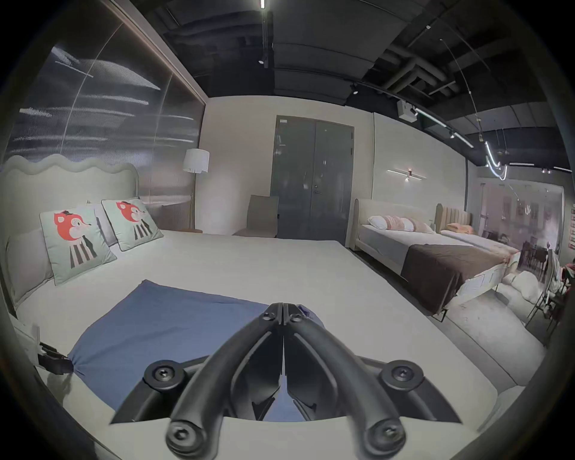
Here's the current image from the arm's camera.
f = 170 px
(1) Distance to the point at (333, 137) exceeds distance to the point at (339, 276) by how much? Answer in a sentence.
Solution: The extra depth of the point at (333, 137) over the point at (339, 276) is 1.96m.
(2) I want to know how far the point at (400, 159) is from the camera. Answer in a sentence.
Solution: Looking through the camera, the point at (400, 159) is about 2.82m away.
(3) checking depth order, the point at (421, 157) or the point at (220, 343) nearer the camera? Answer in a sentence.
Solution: In the depth comparison of the point at (421, 157) and the point at (220, 343), the closer one is the point at (220, 343).
